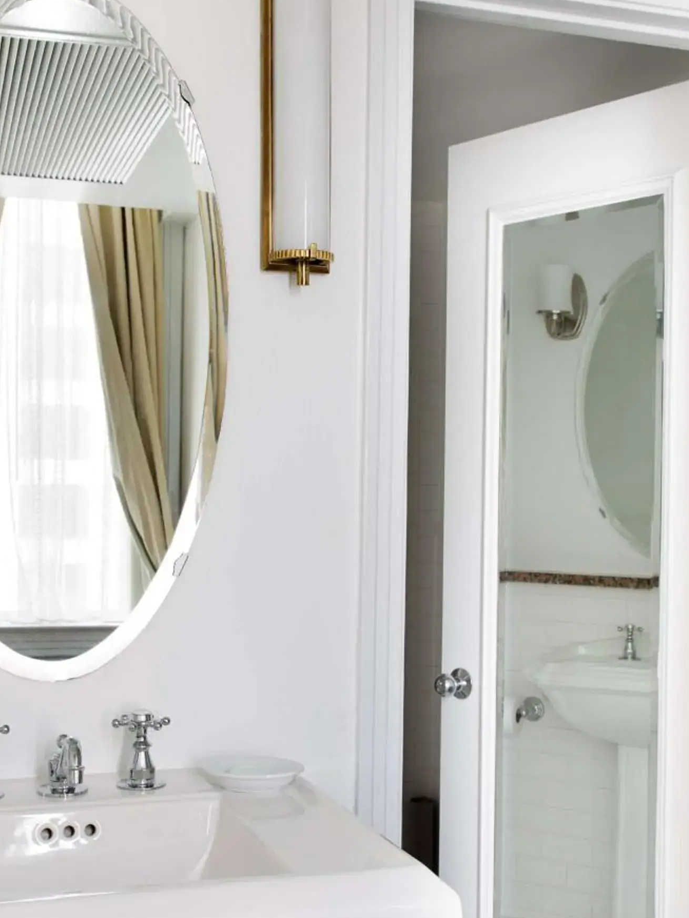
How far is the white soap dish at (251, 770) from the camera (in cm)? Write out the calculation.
Endpoints: (199, 769), (303, 769)
Physical size ≈ 14.9 cm
Size in the image = 303 - 199 = 104 px
Focal length ≈ 1220 px
Depth = focal length * physical size / size in the image = 1220 * 14.9 / 104 = 174.8 cm
